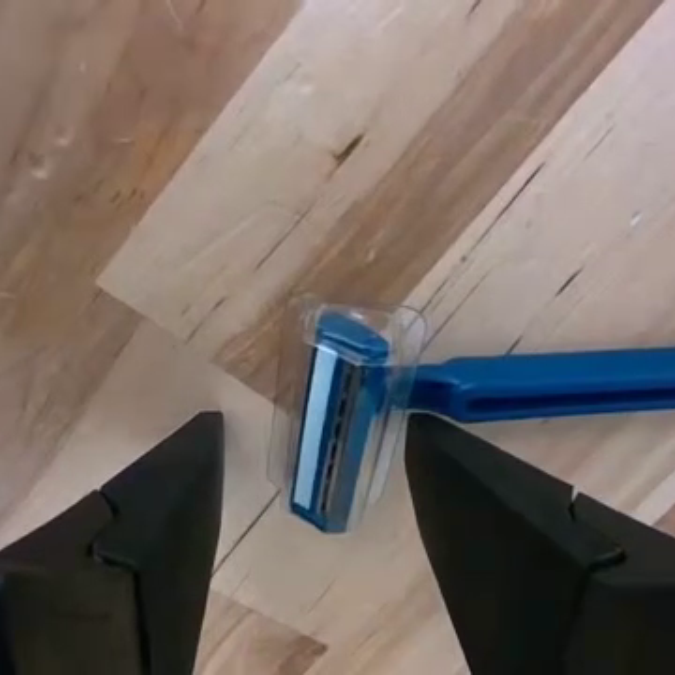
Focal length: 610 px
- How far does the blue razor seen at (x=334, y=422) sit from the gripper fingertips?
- Roughly 0.015 m.
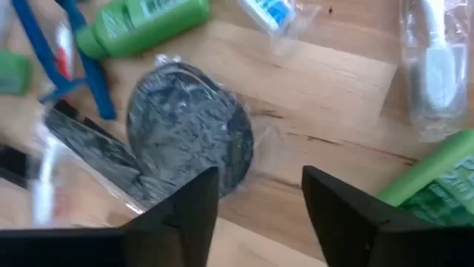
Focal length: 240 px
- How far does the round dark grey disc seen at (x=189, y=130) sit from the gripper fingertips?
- Roughly 0.059 m.
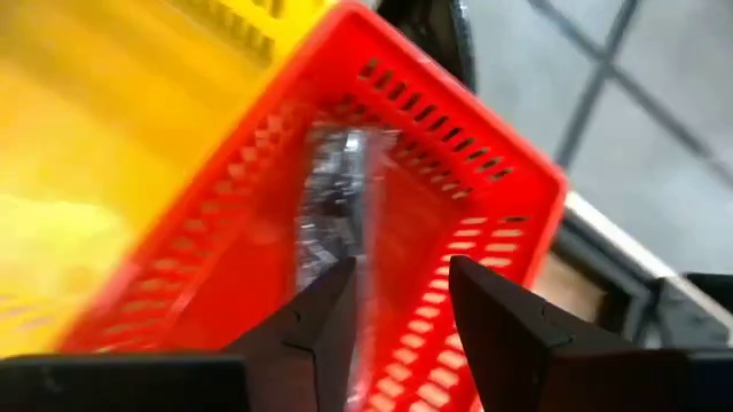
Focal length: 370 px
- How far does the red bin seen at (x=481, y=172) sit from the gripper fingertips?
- Roughly 0.072 m.
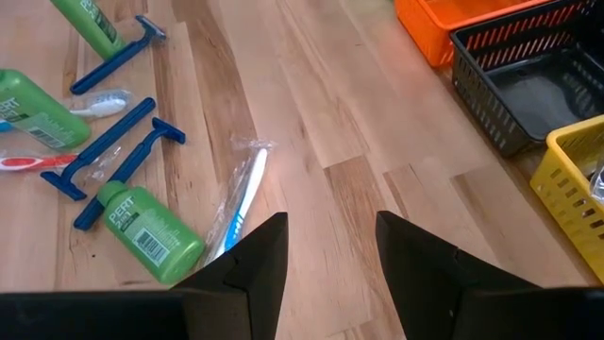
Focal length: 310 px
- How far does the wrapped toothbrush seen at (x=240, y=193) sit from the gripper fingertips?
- Roughly 0.155 m.
